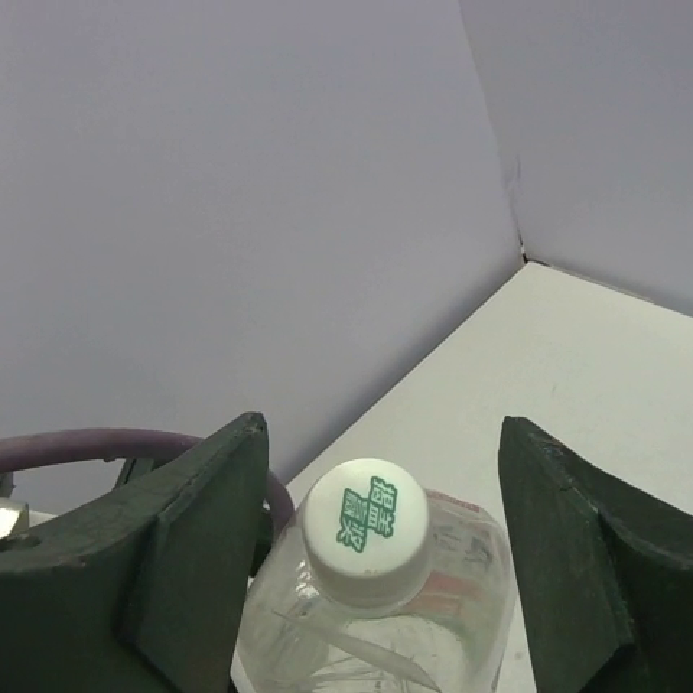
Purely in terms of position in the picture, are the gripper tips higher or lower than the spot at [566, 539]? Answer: higher
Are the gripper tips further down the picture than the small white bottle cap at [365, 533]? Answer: no
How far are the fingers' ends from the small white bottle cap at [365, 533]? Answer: about 2.6 centimeters
